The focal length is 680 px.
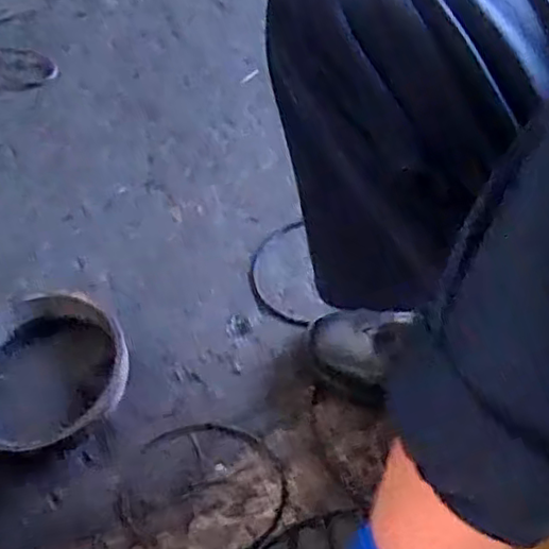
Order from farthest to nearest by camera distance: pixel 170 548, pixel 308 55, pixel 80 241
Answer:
1. pixel 80 241
2. pixel 170 548
3. pixel 308 55

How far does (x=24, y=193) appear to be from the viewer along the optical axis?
3.057ft

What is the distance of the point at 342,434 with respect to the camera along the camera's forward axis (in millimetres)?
699

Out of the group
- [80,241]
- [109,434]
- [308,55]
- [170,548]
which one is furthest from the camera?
[80,241]

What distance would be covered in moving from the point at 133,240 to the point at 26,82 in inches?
13.16

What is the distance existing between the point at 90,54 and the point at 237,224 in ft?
1.333

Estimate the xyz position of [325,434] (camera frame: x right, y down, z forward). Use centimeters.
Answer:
(5.5, 16.6, 70.2)

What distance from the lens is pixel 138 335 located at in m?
0.787

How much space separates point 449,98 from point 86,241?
59.3 cm

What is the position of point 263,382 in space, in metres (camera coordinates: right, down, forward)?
(-0.009, 0.117, 0.744)

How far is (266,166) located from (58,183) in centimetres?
27.5

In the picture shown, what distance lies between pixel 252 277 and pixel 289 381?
0.464 ft

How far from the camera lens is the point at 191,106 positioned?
0.967 metres

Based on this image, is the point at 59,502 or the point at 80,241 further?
the point at 80,241

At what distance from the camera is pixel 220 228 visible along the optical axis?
863 millimetres

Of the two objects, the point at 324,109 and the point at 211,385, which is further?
the point at 211,385

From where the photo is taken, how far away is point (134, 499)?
0.701 meters

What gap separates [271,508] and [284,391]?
11.9cm

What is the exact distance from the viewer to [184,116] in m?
0.962

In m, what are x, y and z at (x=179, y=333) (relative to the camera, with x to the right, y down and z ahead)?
(-0.102, 0.066, 0.777)

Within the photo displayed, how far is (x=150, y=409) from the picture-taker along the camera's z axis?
2.458ft

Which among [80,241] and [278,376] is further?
[80,241]

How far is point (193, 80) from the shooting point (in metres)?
0.993
